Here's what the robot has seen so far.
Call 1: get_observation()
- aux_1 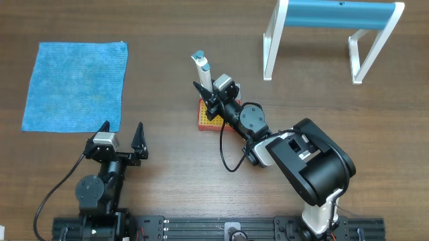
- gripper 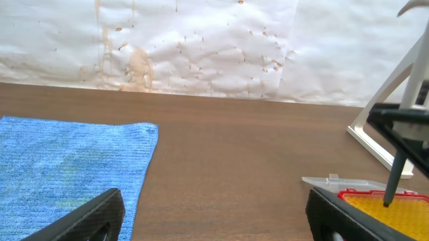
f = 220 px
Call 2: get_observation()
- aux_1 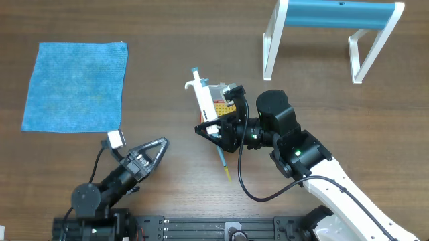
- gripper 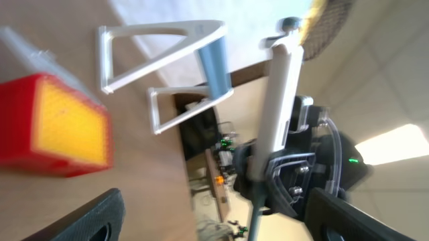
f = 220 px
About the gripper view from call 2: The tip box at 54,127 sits 20.3 centimeters from the gripper's fingertips.
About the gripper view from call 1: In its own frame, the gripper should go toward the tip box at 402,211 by 22.2 centimeters to the right and 13.6 centimeters down.
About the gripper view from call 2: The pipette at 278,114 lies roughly 15.8 centimeters from the fingertips.
